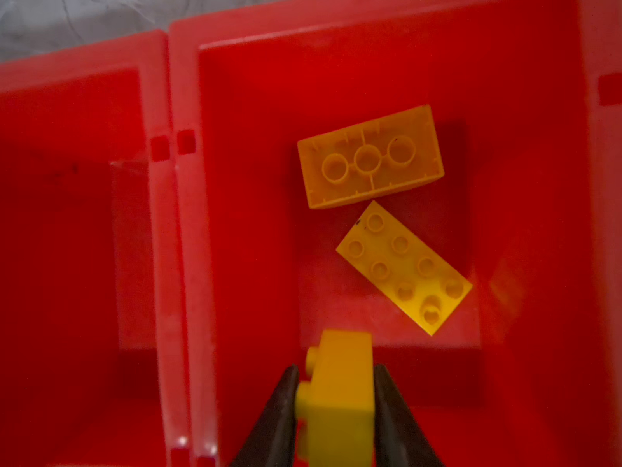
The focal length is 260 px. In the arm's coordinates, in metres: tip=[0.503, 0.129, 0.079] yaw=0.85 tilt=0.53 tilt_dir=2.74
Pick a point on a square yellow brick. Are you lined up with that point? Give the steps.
Square yellow brick: pixel (343, 408)
Going straight down, the gripper lands at: (333, 380)
Offset right in the image ≈ 0.007 m
Offset up in the image ≈ 0.002 m
Image right, in the arm's axes = (cos(yaw), sin(yaw)) = (cos(0.85), sin(0.85)) = (0.660, 0.751)
Image up, in the arm's axes = (-sin(yaw), cos(yaw)) = (-0.751, 0.660)
Move = offset right · image right + offset up · image up = 0.007 · (0.660, 0.751) + 0.002 · (-0.751, 0.660) = (0.003, 0.007) m
Goal = tip + move = (0.503, 0.129) + (0.003, 0.007) = (0.506, 0.136) m
Distance to move = √(0.003² + 0.007²) = 0.008 m
Lined up (within 0.02 m)? 0.008 < 0.02, so yes
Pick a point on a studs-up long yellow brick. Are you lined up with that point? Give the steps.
Studs-up long yellow brick: pixel (404, 267)
Going straight down, the gripper lands at: (333, 380)
Offset right in the image ≈ 0.029 m
Offset up in the image ≈ 0.035 m
Image right, in the arm's axes = (cos(yaw), sin(yaw)) = (cos(0.85), sin(0.85)) = (0.660, 0.751)
Image up, in the arm's axes = (-sin(yaw), cos(yaw)) = (-0.751, 0.660)
Move = offset right · image right + offset up · image up = 0.029 · (0.660, 0.751) + 0.035 · (-0.751, 0.660) = (-0.007, 0.045) m
Goal = tip + move = (0.503, 0.129) + (-0.007, 0.045) = (0.496, 0.174) m
Distance to move = √((-0.007)² + 0.045²) = 0.046 m
Lined up (within 0.02 m)? 0.046 ≥ 0.02, so no
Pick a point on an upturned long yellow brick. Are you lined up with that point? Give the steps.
Upturned long yellow brick: pixel (369, 158)
Going straight down, the gripper lands at: (333, 380)
Offset right in the image ≈ 0.012 m
Offset up in the image ≈ 0.083 m
Image right, in the arm's axes = (cos(yaw), sin(yaw)) = (cos(0.85), sin(0.85)) = (0.660, 0.751)
Image up, in the arm's axes = (-sin(yaw), cos(yaw)) = (-0.751, 0.660)
Move = offset right · image right + offset up · image up = 0.012 · (0.660, 0.751) + 0.083 · (-0.751, 0.660) = (-0.054, 0.064) m
Goal = tip + move = (0.503, 0.129) + (-0.054, 0.064) = (0.449, 0.193) m
Distance to move = √((-0.054)² + 0.064²) = 0.084 m
Lined up (within 0.02 m)? 0.084 ≥ 0.02, so no
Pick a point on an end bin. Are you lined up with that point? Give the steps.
End bin: pixel (606, 202)
Going straight down, the gripper lands at: (333, 380)
Offset right in the image ≈ 0.072 m
Offset up in the image ≈ 0.056 m
Image right, in the arm's axes = (cos(yaw), sin(yaw)) = (cos(0.85), sin(0.85)) = (0.660, 0.751)
Image up, in the arm's axes = (-sin(yaw), cos(yaw)) = (-0.751, 0.660)
Move = offset right · image right + offset up · image up = 0.072 · (0.660, 0.751) + 0.056 · (-0.751, 0.660) = (0.005, 0.091) m
Goal = tip + move = (0.503, 0.129) + (0.005, 0.091) = (0.508, 0.220) m
Distance to move = √(0.005² + 0.091²) = 0.091 m
Lined up (within 0.02 m)? 0.091 ≥ 0.02, so no
